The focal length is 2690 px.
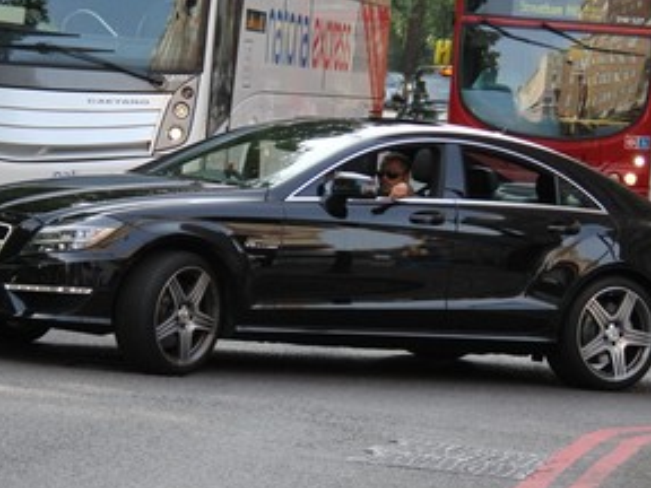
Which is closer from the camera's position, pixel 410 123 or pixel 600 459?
pixel 600 459

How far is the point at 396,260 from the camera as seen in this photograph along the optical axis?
14.2 metres

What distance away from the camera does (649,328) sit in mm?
14829

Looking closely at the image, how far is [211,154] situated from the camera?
48.2ft

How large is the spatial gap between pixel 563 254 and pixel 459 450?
3267 mm

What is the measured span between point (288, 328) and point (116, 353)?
1.17 metres

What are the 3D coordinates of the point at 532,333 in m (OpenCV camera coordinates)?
(1.11, 0.48, 14.51)

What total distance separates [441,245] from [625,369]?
51.3 inches

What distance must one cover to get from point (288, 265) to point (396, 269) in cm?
62

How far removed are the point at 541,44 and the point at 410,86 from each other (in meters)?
36.0

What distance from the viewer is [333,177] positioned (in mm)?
14091

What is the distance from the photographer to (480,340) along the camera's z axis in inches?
569

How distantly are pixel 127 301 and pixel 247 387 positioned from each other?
74 cm

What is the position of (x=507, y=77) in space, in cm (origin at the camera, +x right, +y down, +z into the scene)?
(221, -202, 3271)

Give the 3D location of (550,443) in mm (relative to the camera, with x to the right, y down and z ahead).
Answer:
(1003, 892, 12033)

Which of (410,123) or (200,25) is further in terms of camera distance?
(200,25)

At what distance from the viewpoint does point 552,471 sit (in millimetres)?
11104

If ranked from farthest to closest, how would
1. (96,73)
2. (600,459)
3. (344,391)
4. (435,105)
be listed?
(435,105) > (96,73) > (344,391) > (600,459)

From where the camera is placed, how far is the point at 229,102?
2020 cm

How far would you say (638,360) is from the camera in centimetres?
1482

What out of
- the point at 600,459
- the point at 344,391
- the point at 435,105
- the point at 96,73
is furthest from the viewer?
the point at 435,105

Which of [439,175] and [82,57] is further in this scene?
[82,57]

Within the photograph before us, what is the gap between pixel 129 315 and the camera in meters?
13.4
